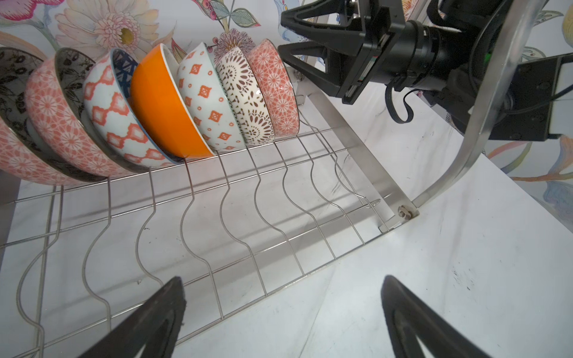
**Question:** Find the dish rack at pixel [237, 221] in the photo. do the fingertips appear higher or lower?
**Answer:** lower

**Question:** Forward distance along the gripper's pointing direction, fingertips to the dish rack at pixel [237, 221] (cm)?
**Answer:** 13.4 cm

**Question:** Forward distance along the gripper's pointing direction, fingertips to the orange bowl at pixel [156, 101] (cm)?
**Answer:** 11.8 cm

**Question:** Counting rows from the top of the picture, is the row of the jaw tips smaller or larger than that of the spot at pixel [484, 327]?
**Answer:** smaller

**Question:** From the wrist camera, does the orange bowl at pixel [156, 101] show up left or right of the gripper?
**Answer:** left

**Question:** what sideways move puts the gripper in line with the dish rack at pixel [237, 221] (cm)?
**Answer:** left by 5.7 cm

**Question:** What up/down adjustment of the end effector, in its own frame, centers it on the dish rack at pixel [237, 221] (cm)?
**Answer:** down by 7.2 cm

